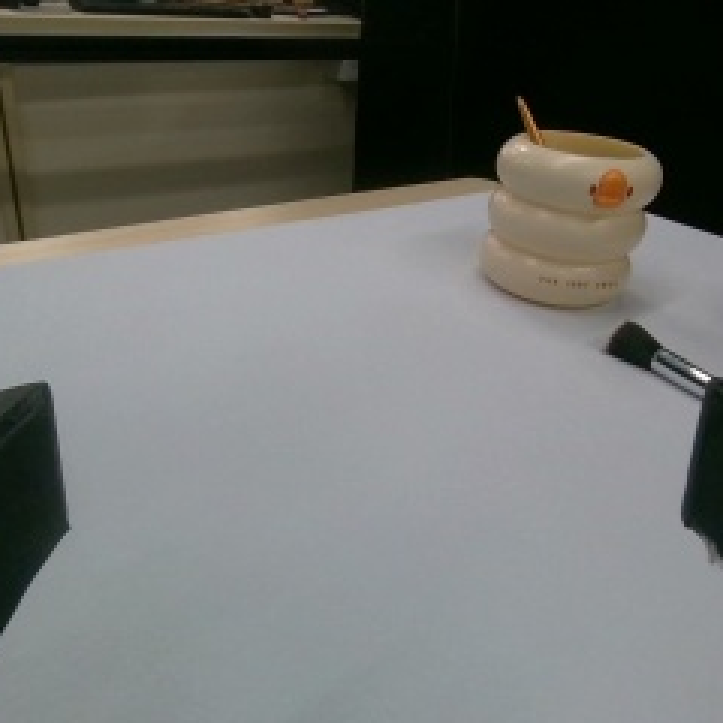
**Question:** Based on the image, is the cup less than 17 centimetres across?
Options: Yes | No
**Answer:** Yes

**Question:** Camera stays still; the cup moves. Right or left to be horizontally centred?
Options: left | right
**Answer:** left

